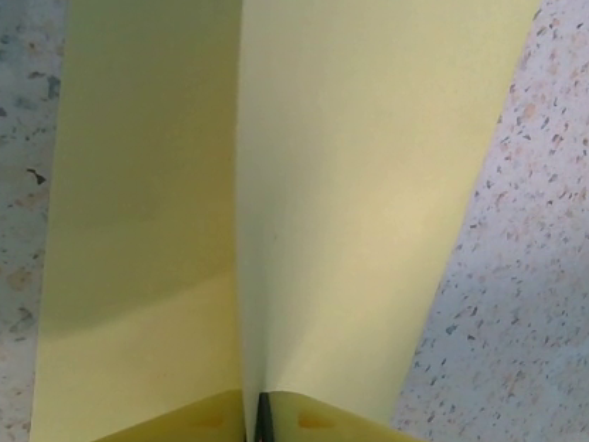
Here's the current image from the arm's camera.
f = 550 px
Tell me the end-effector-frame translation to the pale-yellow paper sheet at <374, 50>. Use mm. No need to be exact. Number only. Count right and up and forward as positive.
[23, 51, 51]

